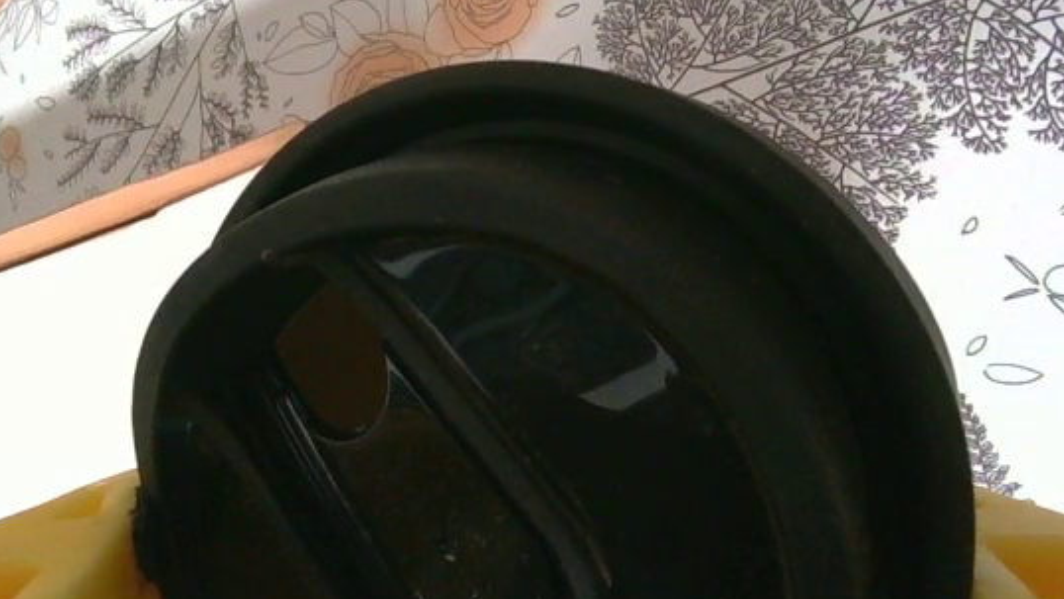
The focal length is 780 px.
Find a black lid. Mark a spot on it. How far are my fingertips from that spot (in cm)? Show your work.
Where the fingertips would meet: pixel (513, 509), depth ≈ 9.3 cm
Black lid: pixel (534, 384), depth ≈ 6.8 cm
Ahead = object depth - fingertip depth = 6.8 - 9.3 = -2.5 cm
Right of the fingertips ≈ 0.2 cm
Down from the fingertips ≈ -2.1 cm
Straight-line distance = sqrt(ahead^2 + right^2 + down^2) = sqrt((-2.5)^2 + 0.2^2 + (-2.1)^2) = 3.3 cm
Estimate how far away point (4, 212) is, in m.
0.274
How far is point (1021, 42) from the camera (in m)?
0.152
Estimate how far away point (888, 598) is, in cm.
6.5
